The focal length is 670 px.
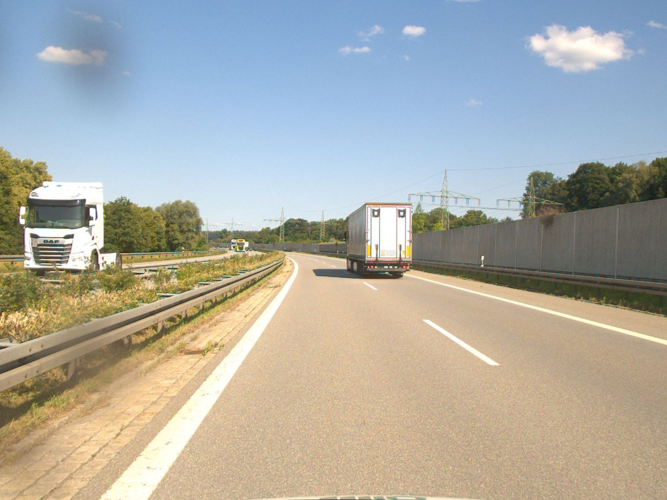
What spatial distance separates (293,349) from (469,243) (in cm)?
3815

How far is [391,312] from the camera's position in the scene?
17126mm

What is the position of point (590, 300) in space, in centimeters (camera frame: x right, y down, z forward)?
(849, 160, 2218)

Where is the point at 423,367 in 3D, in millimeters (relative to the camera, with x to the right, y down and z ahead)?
(1224, 1522, 9179)

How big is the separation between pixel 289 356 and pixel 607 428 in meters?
5.09

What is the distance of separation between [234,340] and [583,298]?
15284 millimetres

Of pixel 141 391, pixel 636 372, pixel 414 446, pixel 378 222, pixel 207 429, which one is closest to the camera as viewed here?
pixel 414 446

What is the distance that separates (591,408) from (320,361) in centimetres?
391

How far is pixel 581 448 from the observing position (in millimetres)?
5373

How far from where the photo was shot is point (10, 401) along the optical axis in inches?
237

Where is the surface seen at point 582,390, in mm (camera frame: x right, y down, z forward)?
(2840, 1524, 7653)

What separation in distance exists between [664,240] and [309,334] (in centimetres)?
1447

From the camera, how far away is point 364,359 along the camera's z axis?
9582 mm

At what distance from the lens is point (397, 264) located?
35777 millimetres

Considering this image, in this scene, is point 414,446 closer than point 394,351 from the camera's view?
Yes

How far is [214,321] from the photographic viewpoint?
47.8 feet

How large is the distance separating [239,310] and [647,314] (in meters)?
10.3

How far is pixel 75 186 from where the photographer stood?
3026cm

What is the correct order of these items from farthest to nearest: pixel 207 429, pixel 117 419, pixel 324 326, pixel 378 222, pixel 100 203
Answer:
pixel 378 222 → pixel 100 203 → pixel 324 326 → pixel 117 419 → pixel 207 429

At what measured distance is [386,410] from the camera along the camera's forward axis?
6.60m

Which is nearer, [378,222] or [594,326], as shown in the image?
[594,326]

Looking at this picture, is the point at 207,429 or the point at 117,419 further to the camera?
the point at 117,419

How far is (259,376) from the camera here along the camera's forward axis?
27.6 ft
